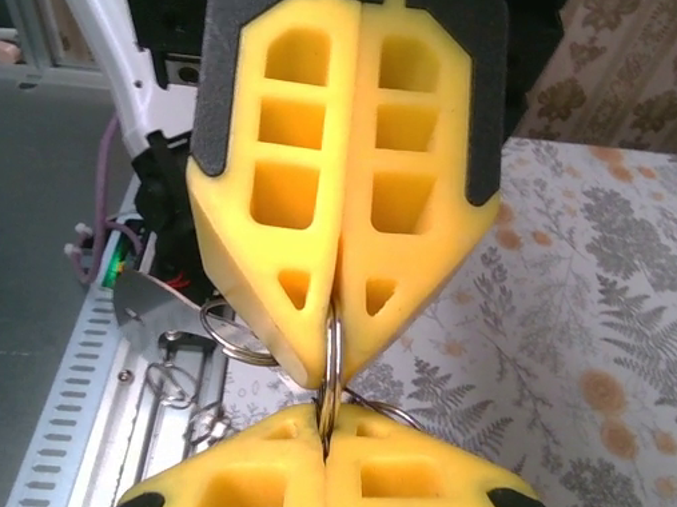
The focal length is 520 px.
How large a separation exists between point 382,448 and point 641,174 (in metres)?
0.72

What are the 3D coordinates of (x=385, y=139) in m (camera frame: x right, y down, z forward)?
(0.008, -0.020, 0.091)

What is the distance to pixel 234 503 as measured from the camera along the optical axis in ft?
0.24

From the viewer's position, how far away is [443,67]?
0.09m

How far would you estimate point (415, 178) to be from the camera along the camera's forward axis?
0.09 m

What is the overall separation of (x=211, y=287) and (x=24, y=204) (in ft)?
0.72

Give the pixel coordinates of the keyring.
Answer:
(334,347)

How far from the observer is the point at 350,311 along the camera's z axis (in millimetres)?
81

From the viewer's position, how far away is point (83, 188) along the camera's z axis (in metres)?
0.53

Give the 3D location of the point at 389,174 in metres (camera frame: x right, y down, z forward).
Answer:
(0.008, -0.013, 0.085)

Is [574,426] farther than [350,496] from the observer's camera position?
Yes

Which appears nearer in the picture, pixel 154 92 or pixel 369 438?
pixel 369 438

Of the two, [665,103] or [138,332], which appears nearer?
[138,332]

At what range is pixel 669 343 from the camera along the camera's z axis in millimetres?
505

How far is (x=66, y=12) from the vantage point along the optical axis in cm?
62.5

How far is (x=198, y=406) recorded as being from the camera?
15.83 inches

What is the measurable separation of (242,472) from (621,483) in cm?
43.6

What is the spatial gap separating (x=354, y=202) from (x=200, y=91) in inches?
1.20
